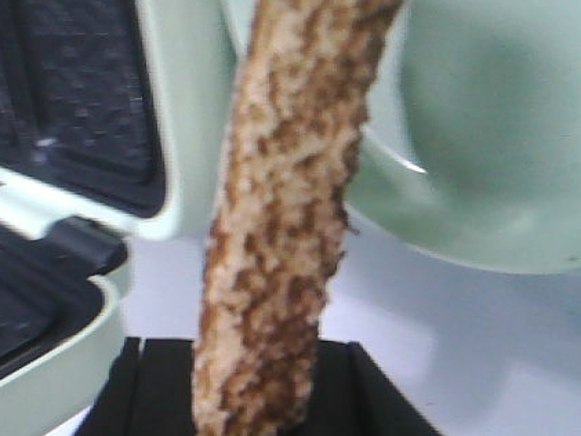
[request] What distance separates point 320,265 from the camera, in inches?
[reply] 3.2 inches
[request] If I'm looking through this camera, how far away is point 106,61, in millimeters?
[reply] 248 millimeters
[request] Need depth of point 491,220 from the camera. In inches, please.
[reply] 7.7 inches
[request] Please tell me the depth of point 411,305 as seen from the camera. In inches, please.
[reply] 9.8 inches
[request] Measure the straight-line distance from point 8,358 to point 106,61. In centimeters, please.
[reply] 11.1 centimeters
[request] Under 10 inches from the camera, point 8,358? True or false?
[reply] True
